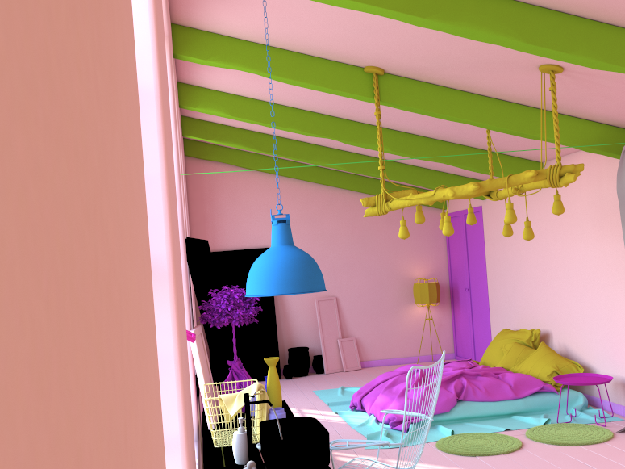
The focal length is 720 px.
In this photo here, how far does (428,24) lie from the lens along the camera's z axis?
15.8 ft

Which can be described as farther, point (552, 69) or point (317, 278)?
point (552, 69)

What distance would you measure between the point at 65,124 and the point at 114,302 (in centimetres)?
22

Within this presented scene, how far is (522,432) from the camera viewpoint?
729cm

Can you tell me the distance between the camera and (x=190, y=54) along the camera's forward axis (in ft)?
21.4

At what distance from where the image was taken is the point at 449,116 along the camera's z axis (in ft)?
22.6

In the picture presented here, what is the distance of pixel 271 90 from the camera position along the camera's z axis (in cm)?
813

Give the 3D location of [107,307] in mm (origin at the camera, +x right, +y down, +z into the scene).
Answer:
(-165, 59, 569)

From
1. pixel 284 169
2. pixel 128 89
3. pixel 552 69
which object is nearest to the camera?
pixel 128 89

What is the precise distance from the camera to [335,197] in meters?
12.5

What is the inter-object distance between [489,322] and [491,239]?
1.31m

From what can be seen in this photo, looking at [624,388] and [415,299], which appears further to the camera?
[415,299]

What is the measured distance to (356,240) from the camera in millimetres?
12500

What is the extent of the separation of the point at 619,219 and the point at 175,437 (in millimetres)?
6459

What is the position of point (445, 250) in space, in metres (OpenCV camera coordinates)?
(2.36, 0.29, 12.75)

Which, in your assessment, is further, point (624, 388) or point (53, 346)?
point (624, 388)

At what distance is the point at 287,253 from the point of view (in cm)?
444

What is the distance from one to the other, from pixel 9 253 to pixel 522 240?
10.0 metres

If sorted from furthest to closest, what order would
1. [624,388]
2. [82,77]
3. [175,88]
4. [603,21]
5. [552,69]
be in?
[624,388] → [175,88] → [552,69] → [603,21] → [82,77]

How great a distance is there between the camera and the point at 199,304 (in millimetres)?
6427

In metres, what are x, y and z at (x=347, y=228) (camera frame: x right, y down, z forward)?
(0.62, -0.10, 12.49)

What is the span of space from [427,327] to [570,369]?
445 centimetres

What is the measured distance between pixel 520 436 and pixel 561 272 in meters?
2.50
